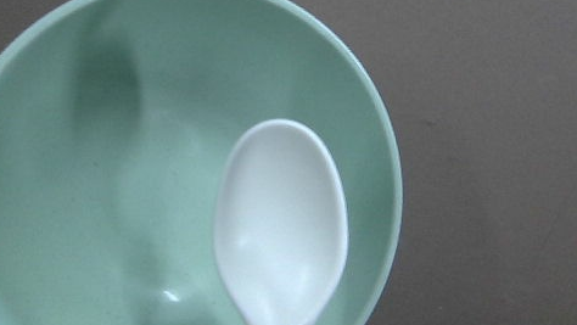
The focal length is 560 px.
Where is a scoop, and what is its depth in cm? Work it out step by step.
Pixel: (281, 229)
Endpoints: (217, 260), (345, 260)
Apparent span = 345 - 217 = 128 px
Real span ≈ 3.3 cm
Depth = focal length × real span / apparent span = 560 × 3.3 / 128 = 14.4 cm
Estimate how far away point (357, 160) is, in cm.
19.5
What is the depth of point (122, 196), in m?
0.21
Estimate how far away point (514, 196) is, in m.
0.26
